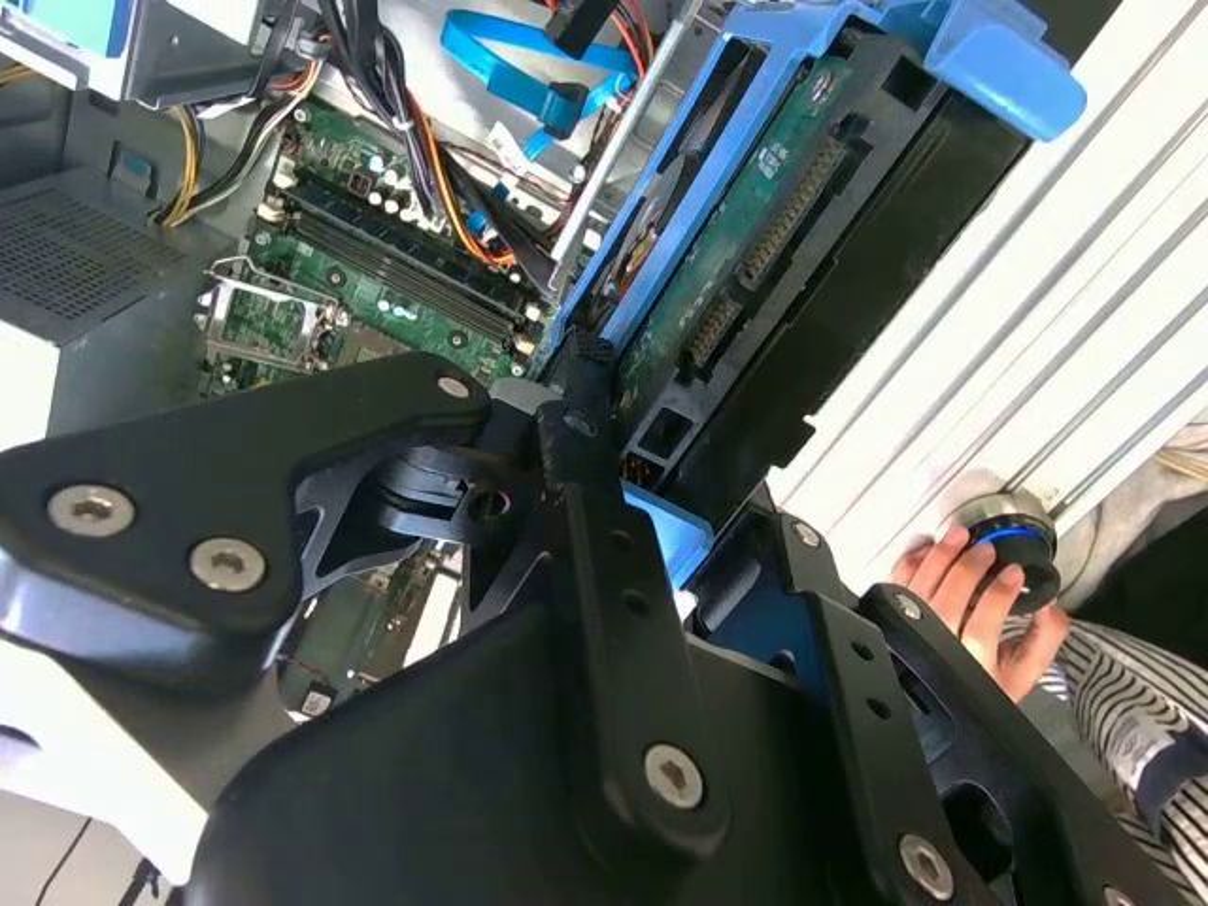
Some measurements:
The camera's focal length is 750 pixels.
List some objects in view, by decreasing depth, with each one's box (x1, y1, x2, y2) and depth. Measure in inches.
- green motherboard: [200, 102, 544, 396]; 16.3 in
- blue flat cable: [442, 9, 636, 159]; 8.7 in

